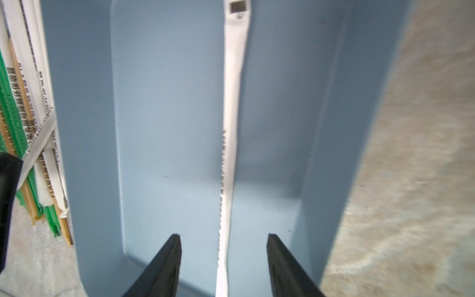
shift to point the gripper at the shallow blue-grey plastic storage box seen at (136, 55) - left 2.9 in, up 3.6 in
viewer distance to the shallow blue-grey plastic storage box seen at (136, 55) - 5.1 in
